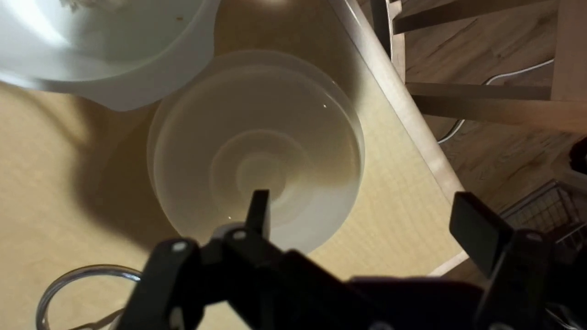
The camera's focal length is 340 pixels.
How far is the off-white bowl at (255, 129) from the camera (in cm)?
30.0
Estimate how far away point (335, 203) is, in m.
0.309
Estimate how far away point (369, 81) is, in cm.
31.9
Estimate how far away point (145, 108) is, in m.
0.296
